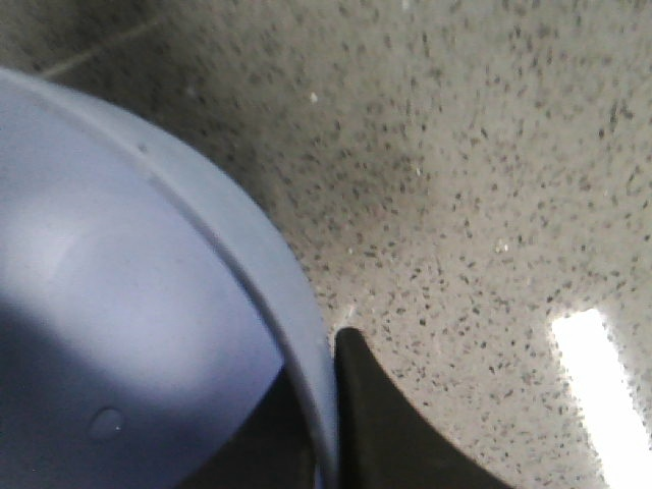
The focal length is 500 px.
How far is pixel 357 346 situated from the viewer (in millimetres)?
105

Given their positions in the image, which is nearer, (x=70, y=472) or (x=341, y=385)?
(x=341, y=385)

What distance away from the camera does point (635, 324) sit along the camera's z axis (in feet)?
0.57

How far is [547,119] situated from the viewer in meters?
0.17

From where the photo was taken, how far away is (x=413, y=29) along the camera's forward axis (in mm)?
170

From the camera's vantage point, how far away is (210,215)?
8.4cm

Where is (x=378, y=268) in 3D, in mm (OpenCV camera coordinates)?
(17, 12, 179)

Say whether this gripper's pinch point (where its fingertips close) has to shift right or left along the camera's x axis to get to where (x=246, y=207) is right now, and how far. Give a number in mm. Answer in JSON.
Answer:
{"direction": "left", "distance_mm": 19}

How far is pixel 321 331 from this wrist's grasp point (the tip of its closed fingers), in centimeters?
1.7

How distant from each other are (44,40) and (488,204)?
0.543 ft

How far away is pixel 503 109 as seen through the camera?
0.557ft

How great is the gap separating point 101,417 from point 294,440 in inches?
4.37

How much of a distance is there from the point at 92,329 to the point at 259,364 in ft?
0.19

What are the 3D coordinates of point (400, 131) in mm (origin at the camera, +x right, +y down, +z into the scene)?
(25, -35, 174)

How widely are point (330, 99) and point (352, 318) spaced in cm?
7.9

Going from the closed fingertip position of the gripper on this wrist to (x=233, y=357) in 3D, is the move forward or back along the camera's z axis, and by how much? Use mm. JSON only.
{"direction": "forward", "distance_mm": 28}

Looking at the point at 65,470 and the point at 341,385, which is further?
the point at 65,470

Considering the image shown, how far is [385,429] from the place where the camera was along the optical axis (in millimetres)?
75

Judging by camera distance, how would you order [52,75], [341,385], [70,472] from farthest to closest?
[52,75] → [70,472] → [341,385]

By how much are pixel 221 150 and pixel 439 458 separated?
0.14m

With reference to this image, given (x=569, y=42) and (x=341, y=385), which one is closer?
(x=341, y=385)

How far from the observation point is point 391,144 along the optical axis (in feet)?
0.57

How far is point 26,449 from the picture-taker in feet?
0.51

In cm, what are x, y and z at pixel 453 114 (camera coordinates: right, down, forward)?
(4.2, -4.1, 17.2)

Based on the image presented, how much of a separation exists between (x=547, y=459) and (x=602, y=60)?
14.0 centimetres

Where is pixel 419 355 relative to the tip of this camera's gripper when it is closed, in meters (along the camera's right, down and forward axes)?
(0.032, 0.012, 0.064)

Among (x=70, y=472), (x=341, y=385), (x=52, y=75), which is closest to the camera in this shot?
(x=341, y=385)
